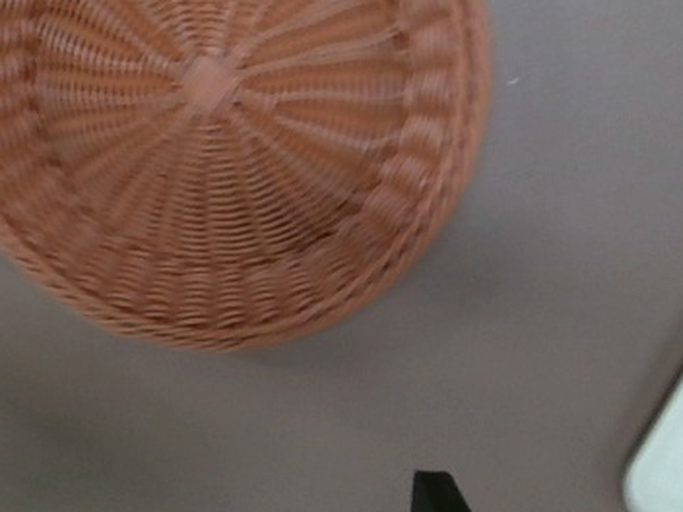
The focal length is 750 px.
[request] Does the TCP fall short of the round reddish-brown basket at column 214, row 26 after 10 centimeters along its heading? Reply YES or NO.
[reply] YES
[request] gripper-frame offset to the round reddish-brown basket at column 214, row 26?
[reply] left: 0.7 centimeters, up: 12.7 centimeters, forward: 29.0 centimeters
